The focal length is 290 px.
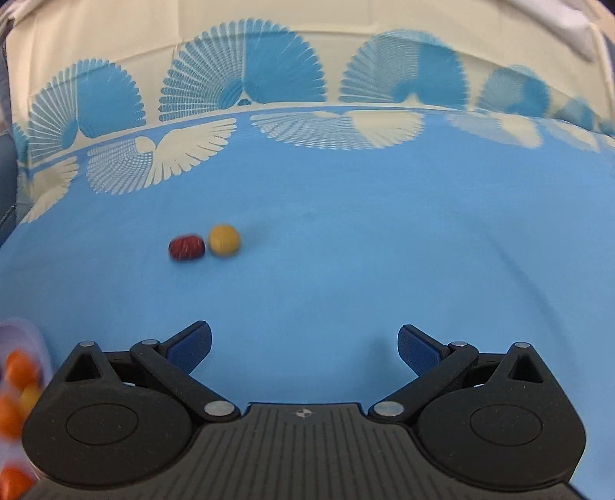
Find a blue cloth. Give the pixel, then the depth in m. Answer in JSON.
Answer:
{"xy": [346, 250], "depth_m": 0.224}

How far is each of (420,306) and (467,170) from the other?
0.709 feet

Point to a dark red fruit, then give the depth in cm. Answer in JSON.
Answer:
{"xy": [186, 247], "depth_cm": 22.3}

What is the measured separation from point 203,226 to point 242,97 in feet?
0.900

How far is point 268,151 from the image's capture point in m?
0.349

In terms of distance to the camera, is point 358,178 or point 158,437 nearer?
point 158,437

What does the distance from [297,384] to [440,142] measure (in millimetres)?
363

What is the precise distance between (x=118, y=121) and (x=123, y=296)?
353 millimetres

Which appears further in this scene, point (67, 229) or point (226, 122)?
point (226, 122)

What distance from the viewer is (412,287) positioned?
19.5 centimetres

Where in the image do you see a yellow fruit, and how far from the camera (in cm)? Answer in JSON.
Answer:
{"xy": [225, 240], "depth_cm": 22.2}

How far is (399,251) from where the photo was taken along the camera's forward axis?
0.219 m

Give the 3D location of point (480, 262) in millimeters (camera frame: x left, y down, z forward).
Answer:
(-143, 3, 204)

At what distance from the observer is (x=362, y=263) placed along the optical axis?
0.214 metres

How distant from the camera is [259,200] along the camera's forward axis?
0.913 feet

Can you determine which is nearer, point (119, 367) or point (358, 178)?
point (119, 367)

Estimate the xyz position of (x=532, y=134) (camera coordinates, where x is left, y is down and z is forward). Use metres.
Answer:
(-0.443, -0.242, 0.391)

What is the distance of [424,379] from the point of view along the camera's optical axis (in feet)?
0.225

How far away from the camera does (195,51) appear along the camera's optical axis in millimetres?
343

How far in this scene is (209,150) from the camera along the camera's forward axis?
1.200 ft
